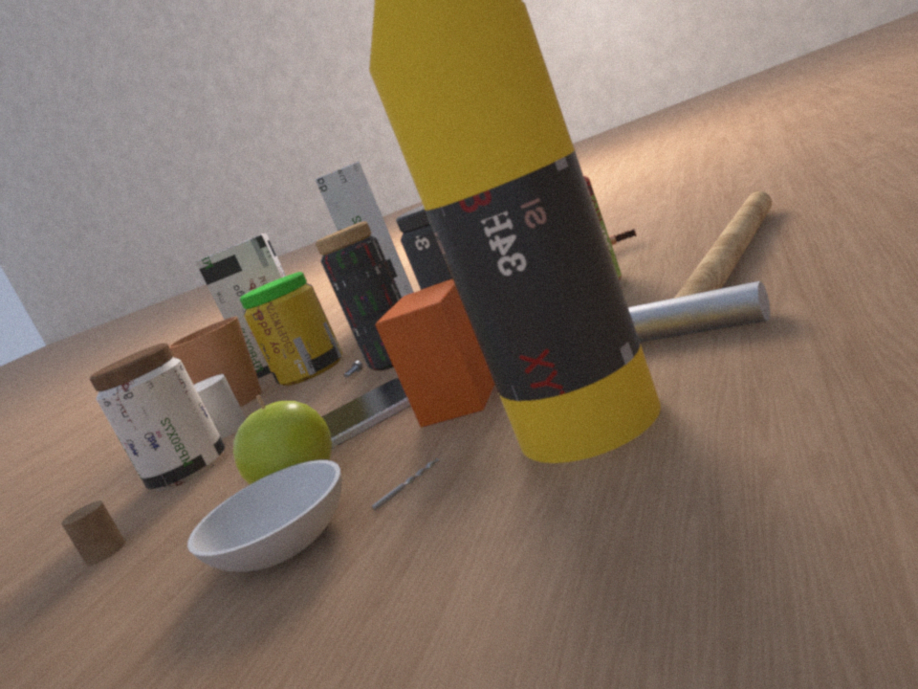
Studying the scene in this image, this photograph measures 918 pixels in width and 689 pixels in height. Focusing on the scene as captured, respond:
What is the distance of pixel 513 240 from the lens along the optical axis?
0.36 metres

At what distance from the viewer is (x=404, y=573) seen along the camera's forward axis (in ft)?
1.15

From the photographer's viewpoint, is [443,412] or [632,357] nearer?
[632,357]

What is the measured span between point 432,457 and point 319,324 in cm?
40.1

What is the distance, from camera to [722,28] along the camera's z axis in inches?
119.91

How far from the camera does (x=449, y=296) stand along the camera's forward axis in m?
0.52

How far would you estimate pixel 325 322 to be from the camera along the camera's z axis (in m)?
0.85

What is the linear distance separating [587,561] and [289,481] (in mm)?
237

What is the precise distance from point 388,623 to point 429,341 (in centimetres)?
23.0

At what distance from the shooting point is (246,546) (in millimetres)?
381

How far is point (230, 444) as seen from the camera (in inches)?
27.48

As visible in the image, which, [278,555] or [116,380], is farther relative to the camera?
[116,380]

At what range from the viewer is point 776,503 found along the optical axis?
0.29 metres

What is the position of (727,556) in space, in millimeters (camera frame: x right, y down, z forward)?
(103, 82, 272)

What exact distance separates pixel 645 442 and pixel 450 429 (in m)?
0.17

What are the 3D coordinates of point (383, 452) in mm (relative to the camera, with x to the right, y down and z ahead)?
(-55, 79, 518)

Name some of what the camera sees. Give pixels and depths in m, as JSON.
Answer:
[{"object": "cylinder", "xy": [94, 533], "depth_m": 0.526}]

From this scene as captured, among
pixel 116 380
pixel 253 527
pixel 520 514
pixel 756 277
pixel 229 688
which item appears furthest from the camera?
pixel 116 380
